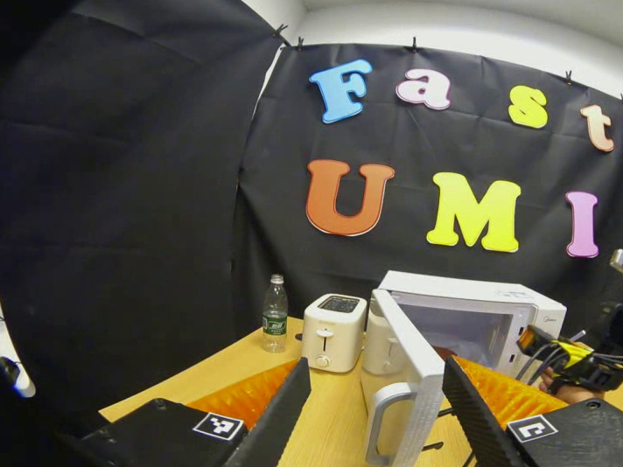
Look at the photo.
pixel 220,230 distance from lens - 97.9 centimetres
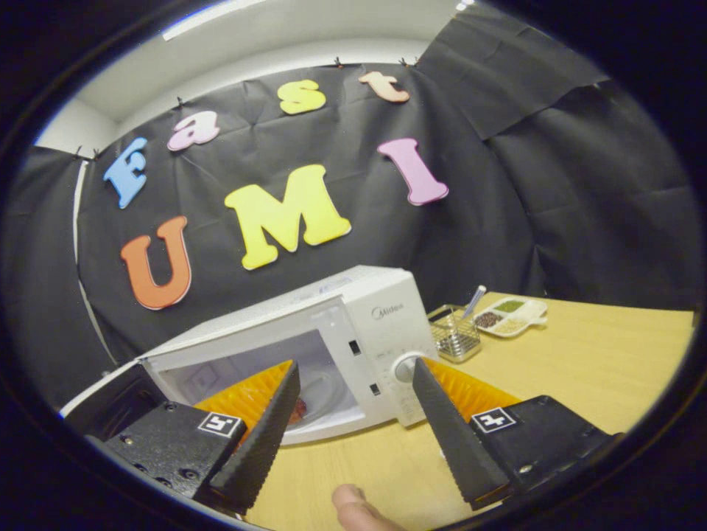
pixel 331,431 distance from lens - 27.0 centimetres
